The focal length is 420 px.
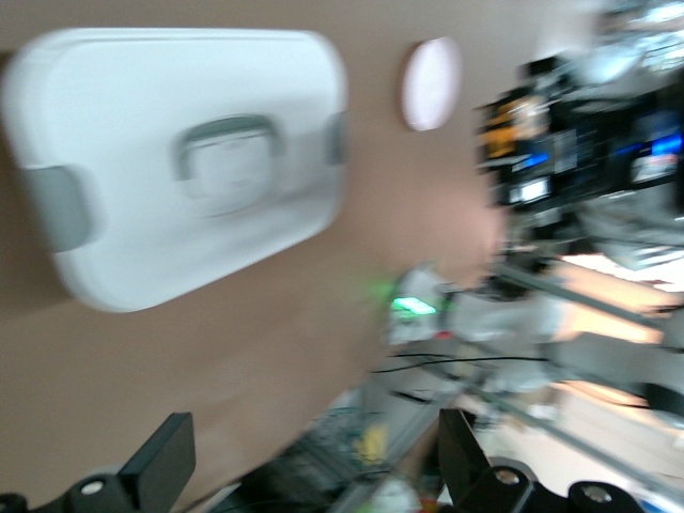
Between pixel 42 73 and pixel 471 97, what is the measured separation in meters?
1.052

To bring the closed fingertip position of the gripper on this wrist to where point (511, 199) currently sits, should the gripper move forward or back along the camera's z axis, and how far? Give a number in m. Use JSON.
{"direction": "forward", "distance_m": 0.166}

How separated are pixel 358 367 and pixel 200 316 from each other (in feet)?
1.871

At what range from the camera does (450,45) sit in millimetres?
952

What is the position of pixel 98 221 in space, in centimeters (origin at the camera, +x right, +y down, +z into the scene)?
(-20.3, -3.2, 33.8)

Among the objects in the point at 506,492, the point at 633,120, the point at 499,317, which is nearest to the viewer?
the point at 506,492

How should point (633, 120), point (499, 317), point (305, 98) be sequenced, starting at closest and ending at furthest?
point (633, 120)
point (305, 98)
point (499, 317)

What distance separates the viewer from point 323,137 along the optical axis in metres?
0.515

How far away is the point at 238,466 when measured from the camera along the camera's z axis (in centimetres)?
84.2

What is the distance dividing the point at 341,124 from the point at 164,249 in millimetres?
273

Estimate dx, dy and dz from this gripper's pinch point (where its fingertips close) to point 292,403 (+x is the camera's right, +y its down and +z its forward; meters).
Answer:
(-0.108, 0.255, 0.756)

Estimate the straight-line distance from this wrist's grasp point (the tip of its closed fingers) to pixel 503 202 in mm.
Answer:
246

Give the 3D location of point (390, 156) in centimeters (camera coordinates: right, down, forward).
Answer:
(9.9, -22.9, 90.6)

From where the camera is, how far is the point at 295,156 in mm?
488

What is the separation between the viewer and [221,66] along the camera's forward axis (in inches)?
14.93

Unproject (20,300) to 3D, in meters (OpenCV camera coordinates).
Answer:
(-0.353, 0.043, 0.447)

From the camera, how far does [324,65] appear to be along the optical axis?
0.480 m

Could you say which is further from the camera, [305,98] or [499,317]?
[499,317]

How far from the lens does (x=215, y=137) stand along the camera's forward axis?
15.68 inches

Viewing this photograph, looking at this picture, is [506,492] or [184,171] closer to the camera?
[506,492]

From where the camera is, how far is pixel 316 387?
981mm

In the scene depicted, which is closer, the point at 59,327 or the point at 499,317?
the point at 59,327

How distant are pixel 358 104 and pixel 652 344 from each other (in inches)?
25.02

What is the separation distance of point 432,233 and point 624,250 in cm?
87.6

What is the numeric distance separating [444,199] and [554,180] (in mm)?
885

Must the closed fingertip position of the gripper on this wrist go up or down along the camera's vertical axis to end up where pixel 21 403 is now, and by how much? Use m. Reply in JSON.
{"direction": "down", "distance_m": 0.105}

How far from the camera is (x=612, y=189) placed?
0.311 meters
